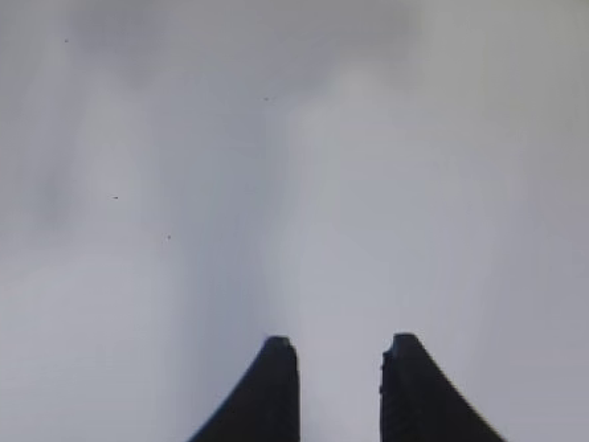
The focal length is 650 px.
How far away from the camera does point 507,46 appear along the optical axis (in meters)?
0.33

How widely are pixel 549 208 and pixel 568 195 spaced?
1.2cm

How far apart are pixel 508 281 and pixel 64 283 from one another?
23.2cm

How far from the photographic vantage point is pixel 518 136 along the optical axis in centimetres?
33.4

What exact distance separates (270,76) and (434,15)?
0.296ft

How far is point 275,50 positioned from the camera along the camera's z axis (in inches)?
13.22

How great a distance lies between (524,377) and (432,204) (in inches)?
4.15

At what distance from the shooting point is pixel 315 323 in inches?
13.48

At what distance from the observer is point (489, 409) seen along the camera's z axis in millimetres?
342

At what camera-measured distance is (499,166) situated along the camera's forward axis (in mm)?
335

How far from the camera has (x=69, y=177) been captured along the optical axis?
34.3 cm

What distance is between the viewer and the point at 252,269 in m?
0.34

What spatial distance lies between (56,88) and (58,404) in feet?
0.53

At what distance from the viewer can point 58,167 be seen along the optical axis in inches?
13.51

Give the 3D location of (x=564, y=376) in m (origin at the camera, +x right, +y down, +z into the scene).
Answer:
(0.144, 0.083, 0.339)

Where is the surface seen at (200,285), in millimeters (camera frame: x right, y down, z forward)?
(-49, 34, 344)

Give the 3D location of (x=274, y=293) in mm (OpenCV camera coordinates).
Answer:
(-10, 38, 343)

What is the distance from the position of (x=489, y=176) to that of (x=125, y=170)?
0.19 meters
